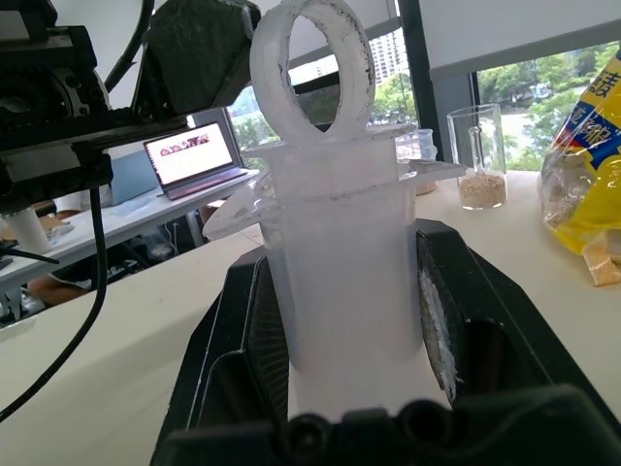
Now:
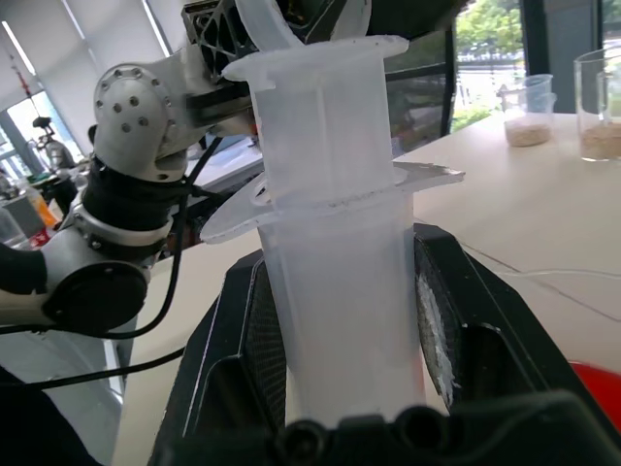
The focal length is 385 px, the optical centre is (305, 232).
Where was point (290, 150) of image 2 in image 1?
moved
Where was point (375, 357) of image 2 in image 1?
moved
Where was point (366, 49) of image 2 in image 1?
moved
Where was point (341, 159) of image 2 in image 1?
moved
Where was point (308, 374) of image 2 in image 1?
moved
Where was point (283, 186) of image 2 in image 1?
moved
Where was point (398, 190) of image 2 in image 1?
moved
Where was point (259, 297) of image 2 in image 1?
on the gripper
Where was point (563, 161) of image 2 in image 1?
[446, 209]
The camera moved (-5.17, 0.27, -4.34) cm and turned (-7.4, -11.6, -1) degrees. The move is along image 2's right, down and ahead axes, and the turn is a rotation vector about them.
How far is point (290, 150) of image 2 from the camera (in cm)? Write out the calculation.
Match in image 1: it moved, so can't triangulate
Depth: about 7.6 cm
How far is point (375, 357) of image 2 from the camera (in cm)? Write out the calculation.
Match in image 1: it moved, so can't triangulate
Depth: about 8.5 cm
